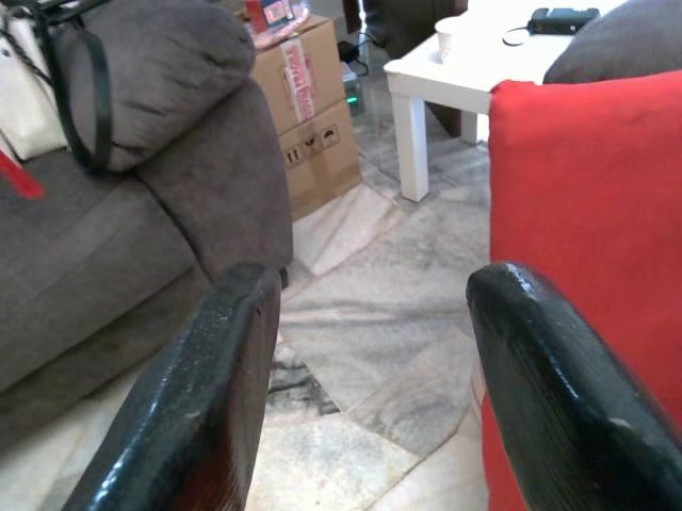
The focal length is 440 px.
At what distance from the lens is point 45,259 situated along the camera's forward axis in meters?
0.562

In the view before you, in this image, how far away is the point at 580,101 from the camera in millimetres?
301

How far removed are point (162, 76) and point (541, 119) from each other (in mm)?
434

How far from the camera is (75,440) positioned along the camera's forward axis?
0.794 meters

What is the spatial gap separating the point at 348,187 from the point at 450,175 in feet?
0.829

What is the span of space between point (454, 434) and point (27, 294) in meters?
0.639

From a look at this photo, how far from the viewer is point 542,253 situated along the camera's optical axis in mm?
317

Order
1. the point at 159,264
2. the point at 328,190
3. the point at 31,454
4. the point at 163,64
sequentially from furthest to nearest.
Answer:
the point at 328,190
the point at 31,454
the point at 159,264
the point at 163,64

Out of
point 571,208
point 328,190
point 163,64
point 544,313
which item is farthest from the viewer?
point 328,190

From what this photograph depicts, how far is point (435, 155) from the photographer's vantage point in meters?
1.126

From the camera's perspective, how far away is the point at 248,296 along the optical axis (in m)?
0.077

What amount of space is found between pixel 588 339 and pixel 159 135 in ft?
1.892

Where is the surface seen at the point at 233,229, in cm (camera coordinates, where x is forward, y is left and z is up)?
(73.8, 18.7, 4.2)

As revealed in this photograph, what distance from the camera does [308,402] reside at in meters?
0.756

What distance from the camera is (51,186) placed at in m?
0.583

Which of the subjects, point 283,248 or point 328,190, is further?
point 328,190

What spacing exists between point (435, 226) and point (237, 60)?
565 mm

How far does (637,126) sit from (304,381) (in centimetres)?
65.3

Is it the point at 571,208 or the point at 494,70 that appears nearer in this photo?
the point at 571,208

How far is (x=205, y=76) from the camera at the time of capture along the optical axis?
540 mm

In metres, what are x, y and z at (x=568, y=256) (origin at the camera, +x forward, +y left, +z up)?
(0.302, -0.158, -0.001)

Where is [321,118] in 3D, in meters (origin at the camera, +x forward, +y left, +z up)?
(0.947, 0.049, 0.296)

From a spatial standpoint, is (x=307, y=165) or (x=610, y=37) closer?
(x=610, y=37)
